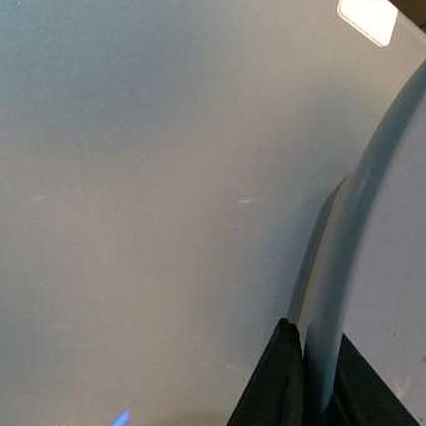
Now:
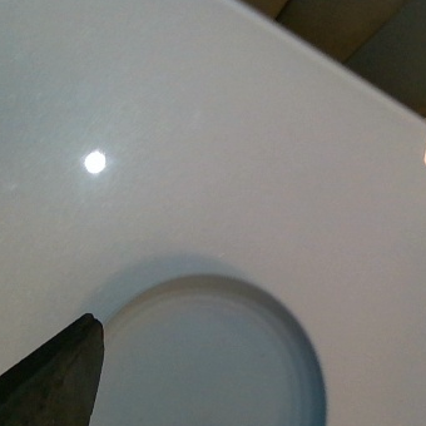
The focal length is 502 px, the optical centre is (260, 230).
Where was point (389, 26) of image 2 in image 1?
out of view
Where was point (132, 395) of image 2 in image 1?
out of view
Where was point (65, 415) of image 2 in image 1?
on the gripper
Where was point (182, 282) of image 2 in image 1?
out of view
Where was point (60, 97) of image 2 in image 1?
out of view
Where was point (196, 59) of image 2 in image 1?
out of view
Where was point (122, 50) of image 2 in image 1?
out of view
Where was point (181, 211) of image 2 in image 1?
out of view
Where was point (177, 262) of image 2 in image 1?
out of view
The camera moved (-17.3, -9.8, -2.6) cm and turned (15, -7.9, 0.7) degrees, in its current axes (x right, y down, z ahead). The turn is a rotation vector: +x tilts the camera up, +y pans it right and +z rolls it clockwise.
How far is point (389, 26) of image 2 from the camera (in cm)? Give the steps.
Same point in image 1: out of view, so can't triangulate
Depth: about 66.4 cm
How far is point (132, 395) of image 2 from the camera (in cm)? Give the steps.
Same point in image 1: out of view, so can't triangulate
Depth: about 35.4 cm
